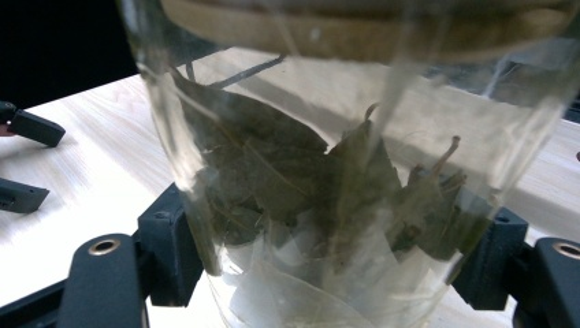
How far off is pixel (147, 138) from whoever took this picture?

Roughly 0.324 meters

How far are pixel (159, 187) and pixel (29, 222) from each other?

Roughly 0.098 meters

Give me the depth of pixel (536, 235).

Roughly 0.237 meters

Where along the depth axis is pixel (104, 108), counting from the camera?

Roughly 0.369 meters

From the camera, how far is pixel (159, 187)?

Roughly 0.266 meters

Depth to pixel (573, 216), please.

Roughly 0.253 meters

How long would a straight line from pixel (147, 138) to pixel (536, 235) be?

Roughly 0.374 meters

